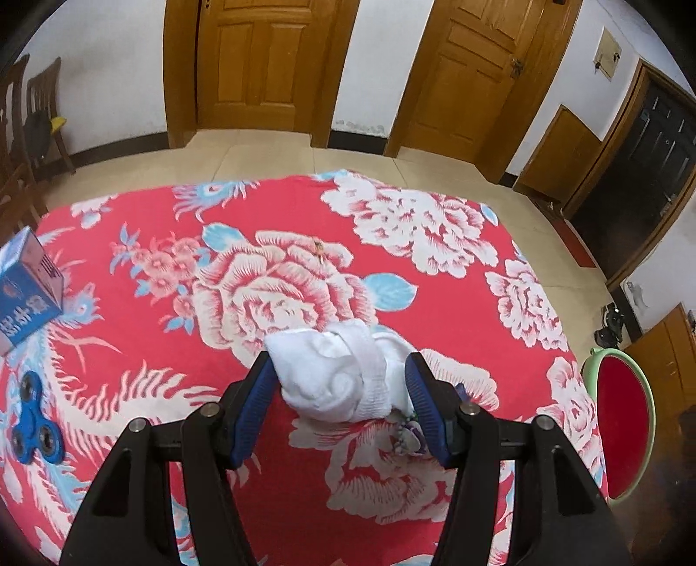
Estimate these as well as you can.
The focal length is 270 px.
(1) Looking at this photo, what's the depth of the spot at pixel (394, 69) (centimeters)?
Solution: 105.0 cm
(2) Find the distance between the spot at pixel (343, 190) and the camera. Answer in centimeters.
Solution: 24.5 cm
(3) How far into the scene is the spot at pixel (417, 168), counting from the camera (centimeters)?
Solution: 151.7 cm
(4) Give me the depth of the spot at pixel (476, 368). Answer in centimeters.
Solution: 16.1 cm
